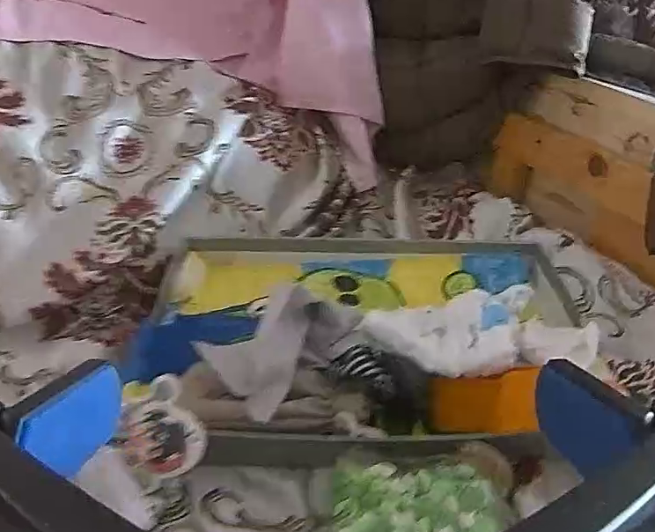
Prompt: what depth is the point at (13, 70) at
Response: 64.6 cm

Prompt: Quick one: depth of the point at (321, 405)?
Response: 43.5 cm

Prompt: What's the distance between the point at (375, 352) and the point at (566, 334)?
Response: 14.6 cm

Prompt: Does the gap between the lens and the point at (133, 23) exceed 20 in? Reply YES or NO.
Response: YES

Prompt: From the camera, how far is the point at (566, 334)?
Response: 46.0 cm

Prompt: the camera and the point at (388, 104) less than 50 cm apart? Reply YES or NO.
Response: NO

